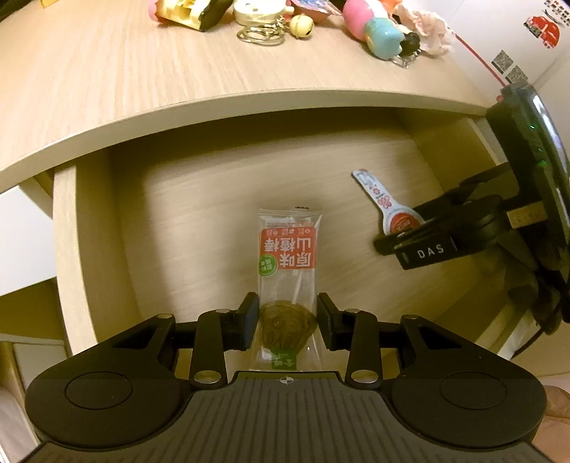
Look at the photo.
What is the distance between the camera and the point at column 326, row 112? In metres, please.
Approximately 0.269m.

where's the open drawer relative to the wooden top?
The open drawer is under the wooden top.

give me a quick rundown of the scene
A light wooden drawer is pulled open, with a clear packet with a red label and a round brown item in it near the black gripper fingers. A second black gripper reaches in from the right, by a slim white and red item. Some small colourful objects sit on the wooden surface above.

Calculate the distance from the desktop seen at column 106, row 89 to the point at column 428, row 117. In metres, please.
Approximately 0.315m.

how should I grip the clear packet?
Lightly by its sides, without crushing the contents.

